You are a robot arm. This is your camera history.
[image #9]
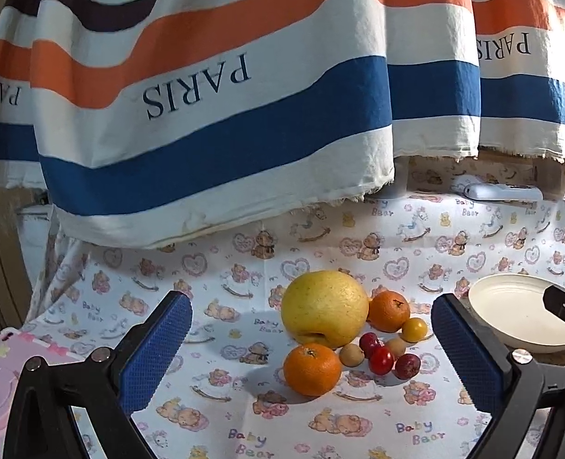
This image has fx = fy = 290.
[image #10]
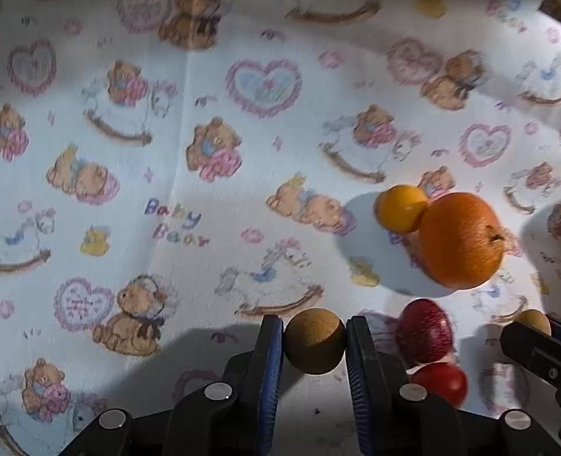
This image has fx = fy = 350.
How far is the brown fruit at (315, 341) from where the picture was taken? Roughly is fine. 4 in
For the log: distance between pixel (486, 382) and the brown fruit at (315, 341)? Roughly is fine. 4 in
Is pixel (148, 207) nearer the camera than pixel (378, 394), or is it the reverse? pixel (378, 394)
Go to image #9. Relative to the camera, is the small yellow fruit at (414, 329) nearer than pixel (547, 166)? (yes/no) yes
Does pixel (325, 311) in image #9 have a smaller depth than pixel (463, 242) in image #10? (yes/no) no
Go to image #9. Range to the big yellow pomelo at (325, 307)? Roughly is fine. 10 in
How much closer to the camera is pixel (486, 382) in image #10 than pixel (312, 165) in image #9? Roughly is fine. 5 in
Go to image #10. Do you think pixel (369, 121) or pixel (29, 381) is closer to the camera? pixel (29, 381)
